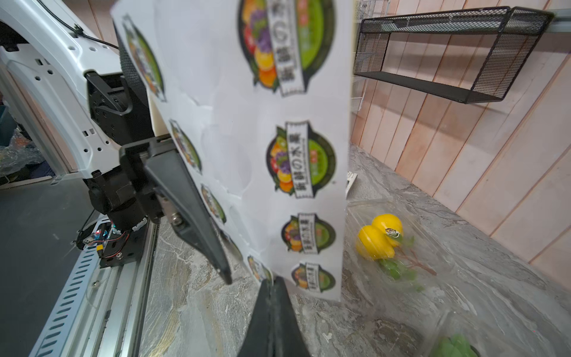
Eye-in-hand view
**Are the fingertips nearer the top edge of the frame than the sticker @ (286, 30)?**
No.

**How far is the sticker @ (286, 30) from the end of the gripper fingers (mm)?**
Looks like 96 millimeters.

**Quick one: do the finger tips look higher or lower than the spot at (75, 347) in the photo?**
In the photo, the finger tips appear higher than the spot at (75, 347).

